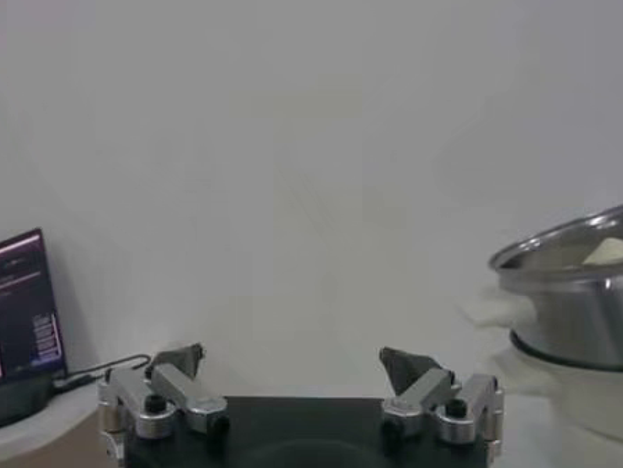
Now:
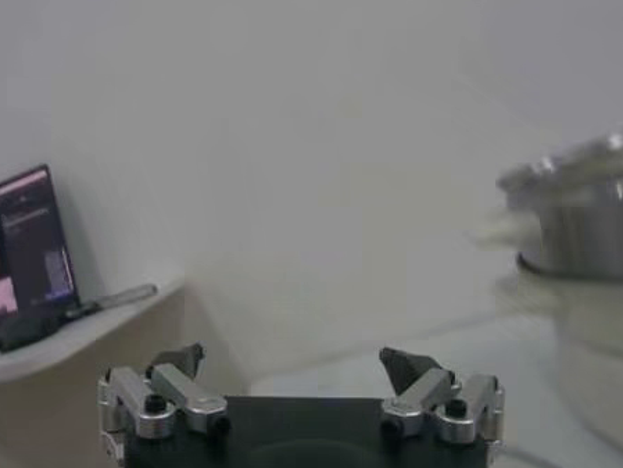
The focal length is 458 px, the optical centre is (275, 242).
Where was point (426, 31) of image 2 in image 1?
[413, 109]
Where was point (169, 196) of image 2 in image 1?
[163, 261]
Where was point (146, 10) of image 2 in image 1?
[145, 84]
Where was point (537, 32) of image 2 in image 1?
[516, 113]
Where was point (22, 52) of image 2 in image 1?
[22, 119]
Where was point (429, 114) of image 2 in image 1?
[418, 186]
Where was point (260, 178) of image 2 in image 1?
[254, 245]
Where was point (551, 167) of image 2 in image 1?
[536, 241]
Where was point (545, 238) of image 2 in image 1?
[541, 321]
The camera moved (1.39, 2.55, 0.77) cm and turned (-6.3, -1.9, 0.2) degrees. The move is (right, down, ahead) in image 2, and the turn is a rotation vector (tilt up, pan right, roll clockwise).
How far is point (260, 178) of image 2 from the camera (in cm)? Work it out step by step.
Same point in image 1: (254, 245)
Lens distortion: small
Corrected for the turn = (254, 245) rotated by (6.3, 1.9, -0.2) degrees = (269, 195)
Parallax in y = 195 - 178 = 17 px
Pixels from centre = 195 - 242 = -47 px
Depth = (focal length * move down - pixels from centre * move ahead) / parallax = (458 * 2.55 - (-47) * 0.77) / 17 = (1167.9 - (-36.19)) / 17 = 1204.09 / 17 = 70.8 cm
